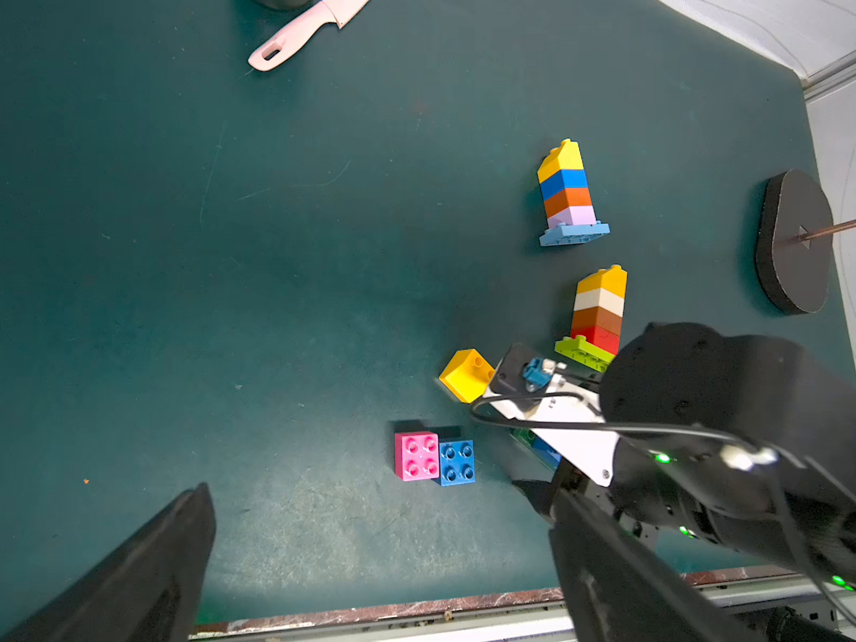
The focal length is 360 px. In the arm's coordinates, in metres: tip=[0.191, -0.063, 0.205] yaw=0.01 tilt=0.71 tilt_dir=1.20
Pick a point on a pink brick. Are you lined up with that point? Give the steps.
Pink brick: pixel (417, 455)
Where the gripper would land if it went straight down: (307, 430)
Error right in the picture ≈ 0.085 m
Error up in the picture ≈ -0.020 m
Picture right, in the arm's axes = (cos(yaw), sin(yaw)) = (cos(0.01), sin(0.01)) = (1.000, 0.010)
Picture up, in the arm's axes = (-sin(yaw), cos(yaw)) = (-0.010, 1.000)
Move = error right * picture right + error up * picture up = 0.085 * (1.000, 0.010) + (-0.020) * (-0.010, 1.000) = (0.085, -0.019) m
Target = tip + move = (0.191, -0.063) + (0.085, -0.019) = (0.276, -0.082) m
Distance to move = sqrt(0.085^2 + (-0.019)^2) = 0.087 m
Lined up (within 0.02 m)? 0.087 >= 0.02, so no
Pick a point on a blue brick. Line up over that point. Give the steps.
Blue brick: pixel (457, 461)
Where the gripper would land if it went straight down: (307, 430)
Error right in the picture ≈ 0.121 m
Error up in the picture ≈ -0.027 m
Picture right, in the arm's axes = (cos(yaw), sin(yaw)) = (cos(0.01), sin(0.01)) = (1.000, 0.010)
Picture up, in the arm's axes = (-sin(yaw), cos(yaw)) = (-0.010, 1.000)
Move = error right * picture right + error up * picture up = 0.121 * (1.000, 0.010) + (-0.027) * (-0.010, 1.000) = (0.121, -0.026) m
Target = tip + move = (0.191, -0.063) + (0.121, -0.026) = (0.312, -0.089) m
Distance to move = sqrt(0.121^2 + (-0.026)^2) = 0.124 m
Already lined up (within 0.02 m)? 0.124 >= 0.02, so no
